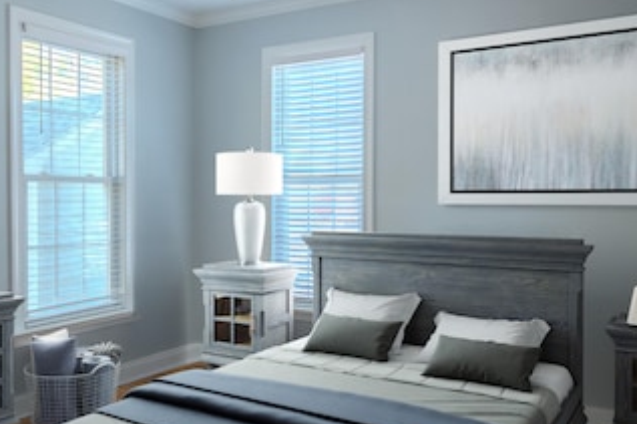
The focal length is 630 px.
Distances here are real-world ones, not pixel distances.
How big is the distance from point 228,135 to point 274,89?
0.57 metres

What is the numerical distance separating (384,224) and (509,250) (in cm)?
112

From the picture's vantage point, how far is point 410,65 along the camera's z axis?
4.28 m

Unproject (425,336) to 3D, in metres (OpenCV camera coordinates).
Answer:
(0.63, 0.74, 3.73)

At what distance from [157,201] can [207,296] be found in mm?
1005

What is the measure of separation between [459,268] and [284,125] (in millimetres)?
1910

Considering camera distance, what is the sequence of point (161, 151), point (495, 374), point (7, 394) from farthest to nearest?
point (161, 151), point (7, 394), point (495, 374)

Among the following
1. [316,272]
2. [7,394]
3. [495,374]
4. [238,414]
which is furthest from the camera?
[316,272]

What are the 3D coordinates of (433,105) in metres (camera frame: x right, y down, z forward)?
(0.77, -0.71, 4.20)

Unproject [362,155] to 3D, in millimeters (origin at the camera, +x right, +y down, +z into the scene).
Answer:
(315, -402, 4477)

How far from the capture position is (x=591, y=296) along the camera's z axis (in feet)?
12.2

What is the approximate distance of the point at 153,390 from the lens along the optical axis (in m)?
2.77

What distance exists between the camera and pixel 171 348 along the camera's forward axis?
509 cm

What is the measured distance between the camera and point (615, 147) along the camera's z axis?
357 cm

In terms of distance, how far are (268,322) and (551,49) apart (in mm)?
2488

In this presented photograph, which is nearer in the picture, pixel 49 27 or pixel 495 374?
pixel 495 374

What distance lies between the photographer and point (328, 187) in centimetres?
468

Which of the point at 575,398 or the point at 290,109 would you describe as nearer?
the point at 575,398

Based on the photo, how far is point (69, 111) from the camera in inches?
171

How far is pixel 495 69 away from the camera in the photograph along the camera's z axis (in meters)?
3.94

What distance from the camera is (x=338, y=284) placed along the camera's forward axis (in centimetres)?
410

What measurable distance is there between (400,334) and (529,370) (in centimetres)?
86

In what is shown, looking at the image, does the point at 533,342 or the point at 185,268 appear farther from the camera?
the point at 185,268
